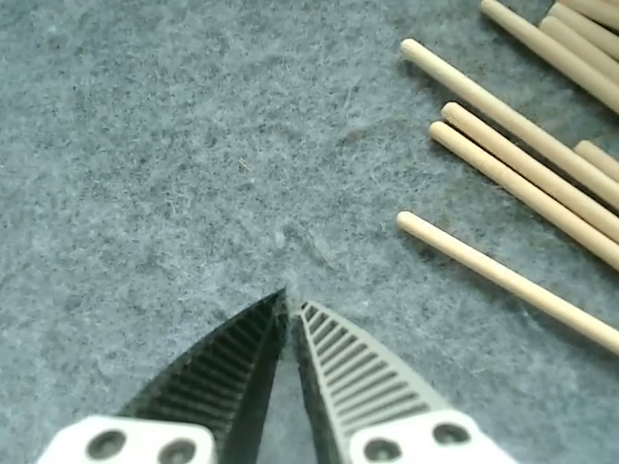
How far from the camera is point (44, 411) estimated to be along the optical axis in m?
0.156

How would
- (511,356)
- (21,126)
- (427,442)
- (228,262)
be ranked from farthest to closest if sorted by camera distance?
(21,126), (228,262), (511,356), (427,442)

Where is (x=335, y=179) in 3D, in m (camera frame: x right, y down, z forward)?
(0.009, -0.017, 0.147)

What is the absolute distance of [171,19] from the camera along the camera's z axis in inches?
6.61

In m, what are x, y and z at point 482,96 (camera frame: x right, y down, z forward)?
(0.054, -0.042, 0.137)

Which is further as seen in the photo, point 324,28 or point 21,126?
point 21,126

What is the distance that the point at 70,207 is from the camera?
0.166 metres

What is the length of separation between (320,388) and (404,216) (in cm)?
6.4

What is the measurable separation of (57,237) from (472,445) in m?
0.157

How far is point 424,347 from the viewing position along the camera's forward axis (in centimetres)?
13.5

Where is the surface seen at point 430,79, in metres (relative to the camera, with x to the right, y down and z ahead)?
(0.040, -0.050, 0.145)

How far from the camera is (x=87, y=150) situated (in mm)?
168

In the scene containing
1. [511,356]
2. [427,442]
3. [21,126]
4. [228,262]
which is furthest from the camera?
[21,126]

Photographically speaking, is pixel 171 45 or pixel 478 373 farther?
pixel 171 45

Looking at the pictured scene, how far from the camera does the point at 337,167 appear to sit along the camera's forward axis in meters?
0.148

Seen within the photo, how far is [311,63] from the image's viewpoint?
0.506ft

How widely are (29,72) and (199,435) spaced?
0.173 m

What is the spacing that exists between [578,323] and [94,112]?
0.181m

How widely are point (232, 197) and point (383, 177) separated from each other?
0.053 m

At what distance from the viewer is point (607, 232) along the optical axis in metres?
0.127

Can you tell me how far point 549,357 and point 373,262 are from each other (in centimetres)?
5.8

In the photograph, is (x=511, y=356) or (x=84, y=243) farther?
(x=84, y=243)

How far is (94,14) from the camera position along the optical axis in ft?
0.576
